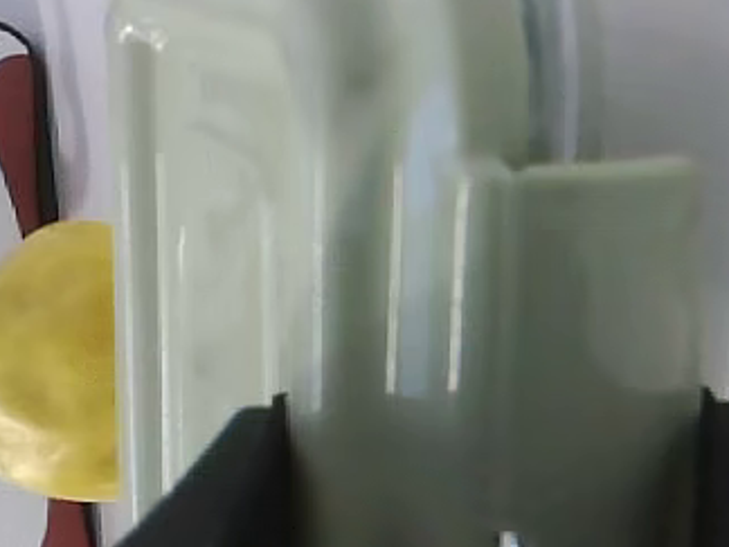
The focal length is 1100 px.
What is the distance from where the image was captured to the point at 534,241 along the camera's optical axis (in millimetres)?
90

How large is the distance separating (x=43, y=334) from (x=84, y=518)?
0.518ft

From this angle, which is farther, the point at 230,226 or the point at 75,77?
the point at 75,77

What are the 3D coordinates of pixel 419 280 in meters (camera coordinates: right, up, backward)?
(0.005, -0.001, -0.096)

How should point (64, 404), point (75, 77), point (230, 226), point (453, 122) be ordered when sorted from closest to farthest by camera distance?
point (453, 122), point (230, 226), point (64, 404), point (75, 77)

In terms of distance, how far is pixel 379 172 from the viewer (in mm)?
98

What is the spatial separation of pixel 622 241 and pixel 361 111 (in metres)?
0.026

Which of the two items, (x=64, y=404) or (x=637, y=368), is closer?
(x=637, y=368)

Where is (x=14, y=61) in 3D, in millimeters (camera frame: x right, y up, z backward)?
(-111, 68, -370)

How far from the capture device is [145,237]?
0.493 feet

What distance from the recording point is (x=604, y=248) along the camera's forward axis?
9.2 cm

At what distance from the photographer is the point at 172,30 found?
13.5 cm

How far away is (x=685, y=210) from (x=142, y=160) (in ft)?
0.255

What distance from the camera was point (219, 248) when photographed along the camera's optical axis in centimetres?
13.2

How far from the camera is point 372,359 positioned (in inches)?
3.94

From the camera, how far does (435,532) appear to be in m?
0.098

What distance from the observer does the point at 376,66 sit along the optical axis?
3.81 inches

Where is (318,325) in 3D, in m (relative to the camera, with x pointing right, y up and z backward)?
(-0.004, -0.005, -0.103)

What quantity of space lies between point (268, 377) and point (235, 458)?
19mm

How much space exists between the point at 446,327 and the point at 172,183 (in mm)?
60

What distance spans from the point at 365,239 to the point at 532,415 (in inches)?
0.84

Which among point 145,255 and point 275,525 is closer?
point 275,525

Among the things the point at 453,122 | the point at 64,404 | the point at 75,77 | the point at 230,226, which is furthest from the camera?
the point at 75,77
